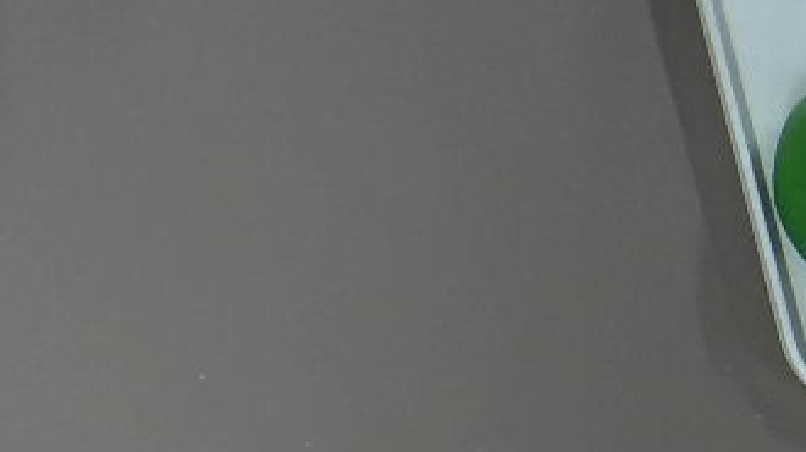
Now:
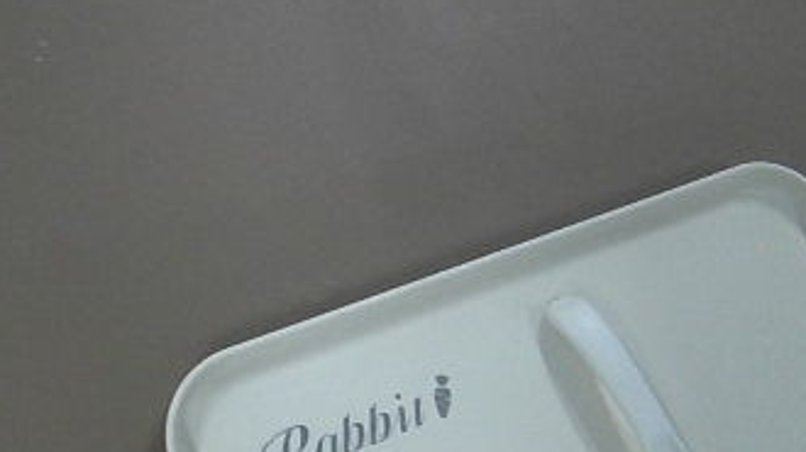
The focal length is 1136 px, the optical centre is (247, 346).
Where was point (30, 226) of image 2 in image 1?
out of view
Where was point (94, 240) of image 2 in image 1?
out of view
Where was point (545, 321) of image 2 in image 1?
out of view
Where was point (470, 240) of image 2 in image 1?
out of view
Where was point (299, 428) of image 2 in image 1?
out of view
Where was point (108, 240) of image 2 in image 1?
out of view
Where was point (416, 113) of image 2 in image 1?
out of view
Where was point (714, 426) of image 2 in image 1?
out of view
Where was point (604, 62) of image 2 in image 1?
out of view
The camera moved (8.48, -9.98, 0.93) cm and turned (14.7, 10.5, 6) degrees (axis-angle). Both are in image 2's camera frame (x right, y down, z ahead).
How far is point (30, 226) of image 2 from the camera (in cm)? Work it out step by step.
Match in image 1: out of view, so can't triangulate
Depth by eye ≈ 43.7 cm
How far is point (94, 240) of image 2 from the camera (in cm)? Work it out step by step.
Match in image 1: out of view, so can't triangulate
Depth by eye ≈ 44.0 cm
